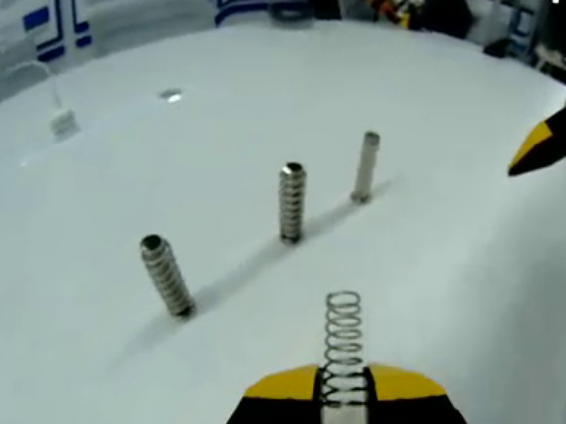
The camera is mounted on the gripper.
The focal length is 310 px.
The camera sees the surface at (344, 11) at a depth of 123.2 cm.
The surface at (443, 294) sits 17.3 cm from the camera.
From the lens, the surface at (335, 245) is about 20.7 cm away.
